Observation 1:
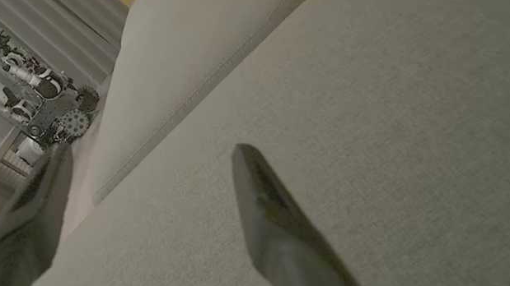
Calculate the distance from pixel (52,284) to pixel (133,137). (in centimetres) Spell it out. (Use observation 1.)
Thirty-three centimetres.
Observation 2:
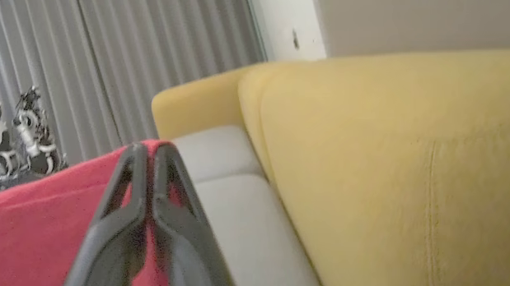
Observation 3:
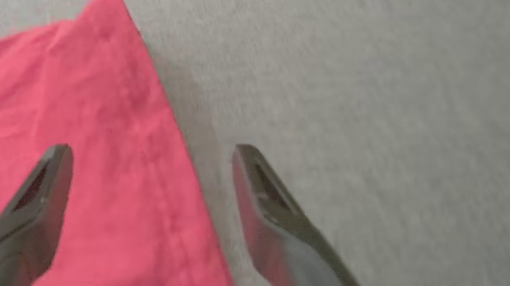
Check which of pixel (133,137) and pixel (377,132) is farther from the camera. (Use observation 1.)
Pixel (133,137).
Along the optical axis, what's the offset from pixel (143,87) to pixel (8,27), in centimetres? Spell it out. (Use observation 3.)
Five centimetres.
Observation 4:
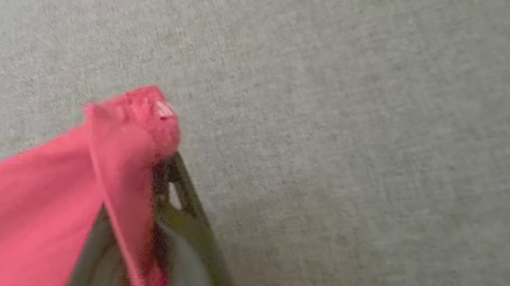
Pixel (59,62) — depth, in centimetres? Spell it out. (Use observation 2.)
Three hundred thirty-three centimetres.
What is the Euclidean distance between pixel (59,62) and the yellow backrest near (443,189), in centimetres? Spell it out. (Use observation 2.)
Three hundred fifty-eight centimetres.
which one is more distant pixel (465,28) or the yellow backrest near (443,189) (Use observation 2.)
Pixel (465,28).
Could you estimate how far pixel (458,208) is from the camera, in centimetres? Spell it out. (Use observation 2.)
Thirty-six centimetres.
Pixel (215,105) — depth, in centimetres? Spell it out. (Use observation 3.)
Nineteen centimetres.
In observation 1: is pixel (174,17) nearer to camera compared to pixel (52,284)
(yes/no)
No.
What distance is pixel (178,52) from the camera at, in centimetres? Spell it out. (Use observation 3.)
Twenty-one centimetres.
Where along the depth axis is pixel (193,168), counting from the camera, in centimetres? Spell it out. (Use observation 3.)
Sixteen centimetres.
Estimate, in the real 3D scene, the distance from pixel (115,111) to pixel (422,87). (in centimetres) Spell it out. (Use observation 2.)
Three hundred thirty centimetres.
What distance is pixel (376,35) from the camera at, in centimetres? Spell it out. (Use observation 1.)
Thirty-three centimetres.
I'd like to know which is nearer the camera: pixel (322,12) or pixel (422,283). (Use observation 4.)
Pixel (422,283).
